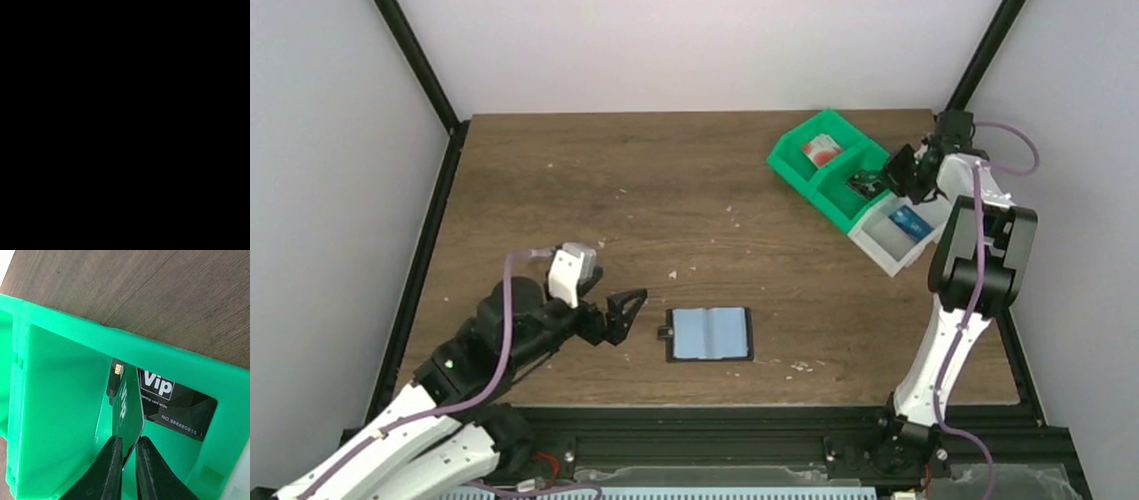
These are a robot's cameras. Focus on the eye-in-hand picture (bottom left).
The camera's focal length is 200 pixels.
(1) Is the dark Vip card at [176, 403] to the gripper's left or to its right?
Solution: right
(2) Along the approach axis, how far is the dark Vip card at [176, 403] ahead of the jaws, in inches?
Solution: 2.1 in
